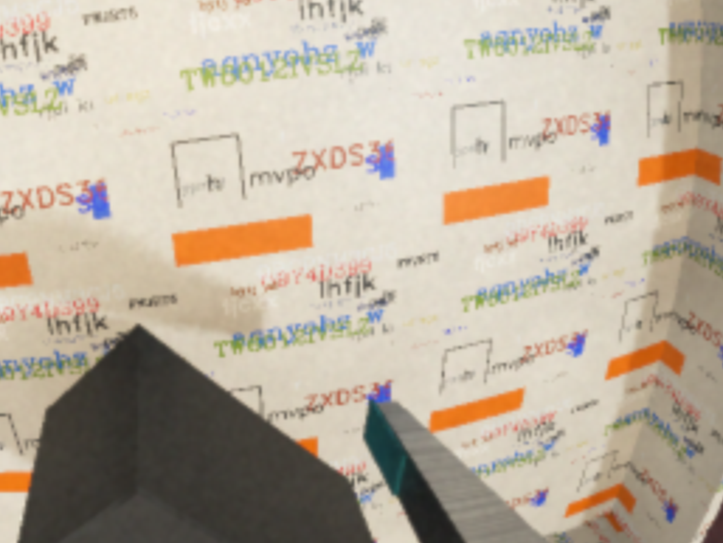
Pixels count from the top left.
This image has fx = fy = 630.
When the spot at [569, 282] and the tray at pixel [181, 130] are compared by camera distance, the farther is the spot at [569, 282].
Going straight from the spot at [181, 68] to the tray at pixel [181, 130] covers 1.2 centimeters.
Between the spot at [718, 229] and the spot at [502, 4], the one closer to the camera is the spot at [502, 4].
Relative to the camera, the box at pixel [201, 527] sits at a depth of 9.1 centimeters.
The camera is separated from the spot at [555, 40] by 13.3 centimeters.
Checking the spot at [409, 195] against the spot at [181, 68], the farther from the camera turns out to be the spot at [409, 195].
